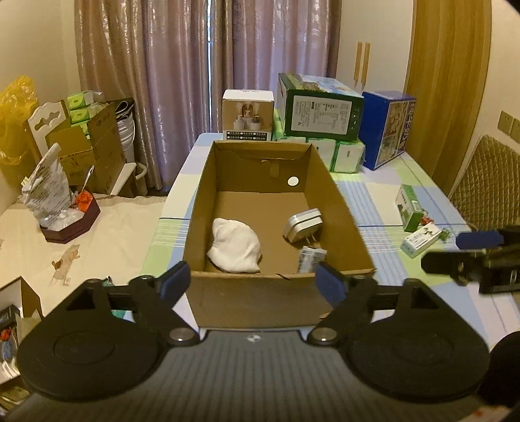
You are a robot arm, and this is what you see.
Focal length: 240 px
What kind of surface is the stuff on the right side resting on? A white tabletop
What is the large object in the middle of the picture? An open cardboard box
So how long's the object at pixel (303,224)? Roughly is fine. ~0.08 meters
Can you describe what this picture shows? A black gripper is in front of a white table holding an open cardboard box with a few items inside, with more boxes and packs around it and curtains behind.
